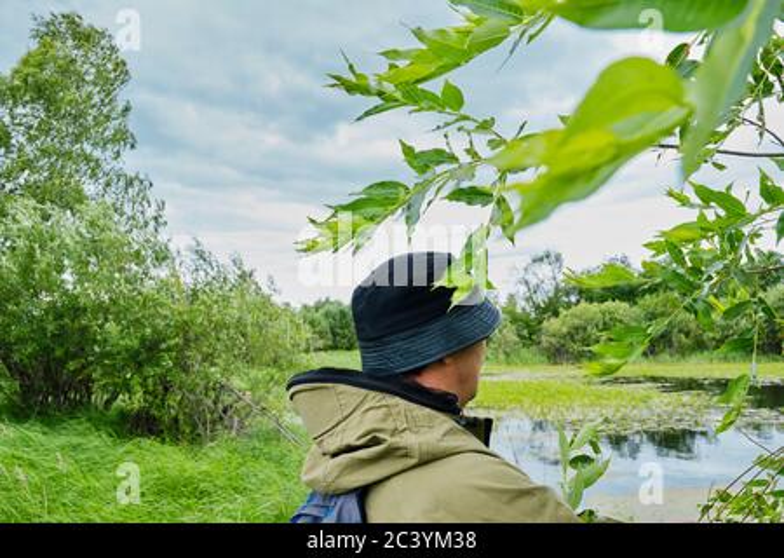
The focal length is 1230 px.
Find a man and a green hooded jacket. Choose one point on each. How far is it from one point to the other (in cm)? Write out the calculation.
Man: at (412, 414), depth ~ 238.4 cm
Green hooded jacket: at (412, 462), depth ~ 228.0 cm
Gap across the image ~ 7.9 cm
Depth gap = 238.4 - 228.0 = 10.4 cm
Total distance = sqrt(gap across the image**2 + depth gap**2) = sqrt(7.9**2 + 10.4**2) = 13.1 cm
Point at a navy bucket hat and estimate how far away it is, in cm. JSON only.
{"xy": [415, 316], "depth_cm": 251.9}
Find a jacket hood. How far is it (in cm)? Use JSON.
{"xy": [373, 428], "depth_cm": 234.3}
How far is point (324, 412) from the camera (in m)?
2.418
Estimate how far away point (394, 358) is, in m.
2.524
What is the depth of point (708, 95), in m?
1.040
